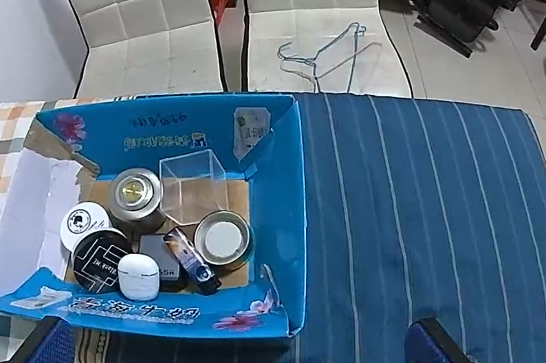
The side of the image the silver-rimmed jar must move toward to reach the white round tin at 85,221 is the left.
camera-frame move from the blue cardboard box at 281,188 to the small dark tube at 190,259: 10 cm to the left, 8 cm down and 2 cm forward
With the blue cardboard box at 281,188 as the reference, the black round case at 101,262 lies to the left in the picture.
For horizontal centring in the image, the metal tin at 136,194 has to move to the right.
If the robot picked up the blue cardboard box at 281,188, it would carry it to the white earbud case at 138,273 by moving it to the left in the frame.
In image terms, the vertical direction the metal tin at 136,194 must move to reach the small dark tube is down.
